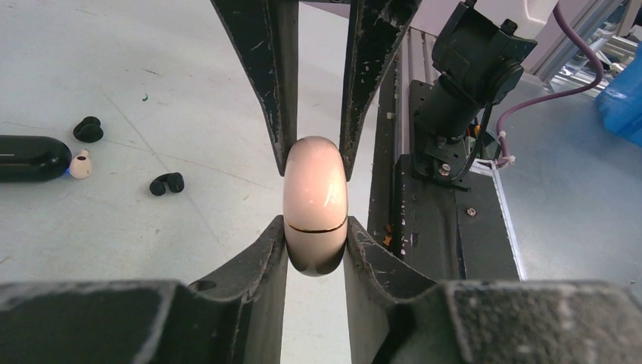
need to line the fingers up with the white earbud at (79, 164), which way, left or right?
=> left
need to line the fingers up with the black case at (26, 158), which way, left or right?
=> left
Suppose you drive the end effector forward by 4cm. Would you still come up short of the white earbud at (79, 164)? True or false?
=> True
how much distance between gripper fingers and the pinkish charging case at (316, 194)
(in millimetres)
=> 42
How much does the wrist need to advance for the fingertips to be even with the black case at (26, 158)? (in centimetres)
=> 8.4
